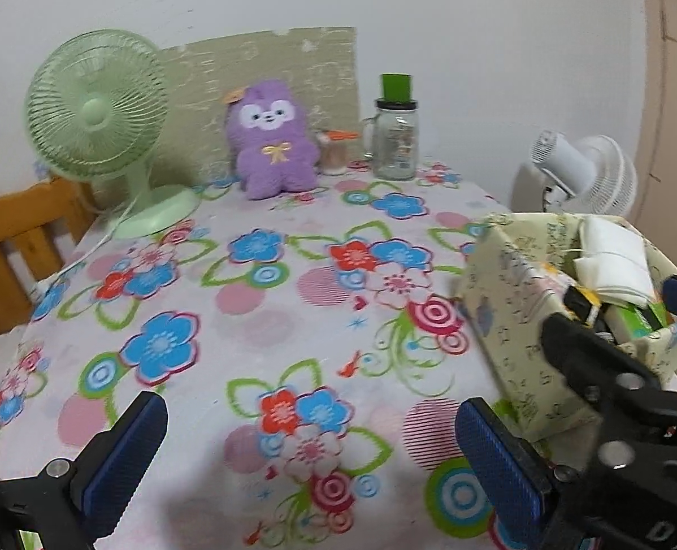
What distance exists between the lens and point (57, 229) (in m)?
0.569

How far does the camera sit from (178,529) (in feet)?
0.522

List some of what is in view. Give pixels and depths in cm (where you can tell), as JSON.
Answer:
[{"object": "purple plush toy", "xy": [273, 138], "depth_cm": 52.4}, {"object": "green lid", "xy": [396, 88], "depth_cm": 51.6}, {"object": "pale yellow patterned box", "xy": [515, 330], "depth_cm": 22.2}, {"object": "folded white cloth", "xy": [611, 256]}, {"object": "green desk fan", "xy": [95, 109], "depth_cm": 31.9}]

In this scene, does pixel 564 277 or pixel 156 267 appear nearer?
pixel 564 277

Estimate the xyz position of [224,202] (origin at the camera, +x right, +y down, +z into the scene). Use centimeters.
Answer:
(-19.1, -12.5, 55.8)

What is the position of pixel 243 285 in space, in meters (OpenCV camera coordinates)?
(-0.102, 0.011, 0.364)

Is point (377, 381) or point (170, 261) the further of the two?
point (170, 261)

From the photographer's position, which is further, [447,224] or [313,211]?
[313,211]

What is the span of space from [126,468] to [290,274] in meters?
0.313

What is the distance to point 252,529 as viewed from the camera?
165mm

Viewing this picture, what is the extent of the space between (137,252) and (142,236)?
0.169 feet

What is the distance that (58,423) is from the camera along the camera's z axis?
211 millimetres

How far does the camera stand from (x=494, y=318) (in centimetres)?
25.4

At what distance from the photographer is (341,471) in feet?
0.658

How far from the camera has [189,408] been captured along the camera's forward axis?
23.9 centimetres

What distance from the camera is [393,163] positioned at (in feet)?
1.914

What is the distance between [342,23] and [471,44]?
0.297 metres

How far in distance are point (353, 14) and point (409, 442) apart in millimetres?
693
